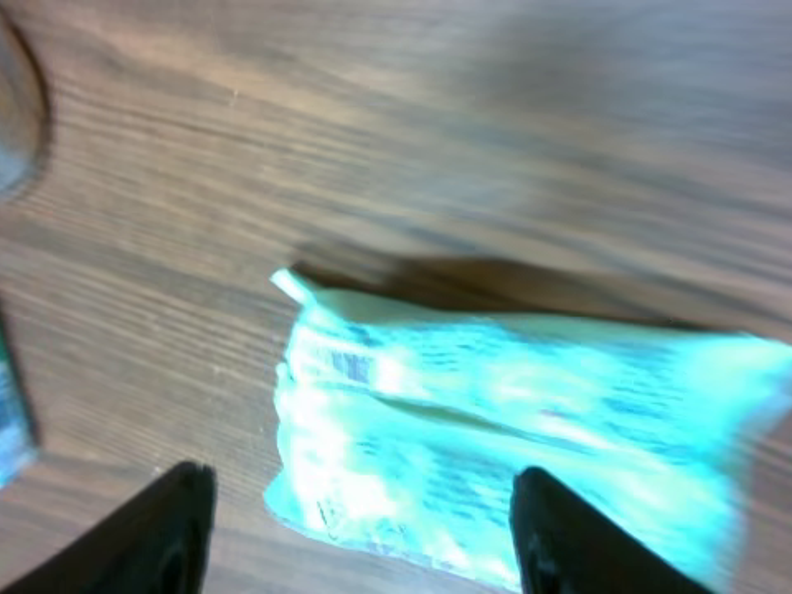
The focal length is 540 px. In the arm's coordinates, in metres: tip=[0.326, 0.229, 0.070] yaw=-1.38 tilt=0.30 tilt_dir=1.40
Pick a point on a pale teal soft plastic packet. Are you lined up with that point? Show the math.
Pale teal soft plastic packet: at (433, 398)
Going straight down, the gripper lands at: (418, 370)
Gap right in the picture ≈ 0.004 m
Gap up in the picture ≈ -0.008 m
Picture right, in the arm's axes = (cos(yaw), sin(yaw)) = (cos(-1.38), sin(-1.38)) = (0.190, -0.982)
Picture up, in the arm's axes = (-sin(yaw), cos(yaw)) = (0.982, 0.190)
Move = gap right × picture right + gap up × picture up = 0.004 × (0.190, -0.982) + (-0.008) × (0.982, 0.190) = (-0.007, -0.005) m
Target = tip + move = (0.326, 0.229) + (-0.007, -0.005) = (0.319, 0.224) m
Length of the move = √((-0.007)² + (-0.005)²) = 0.009 m
Lined up (within 0.02 m)? 0.009 < 0.02, so yes
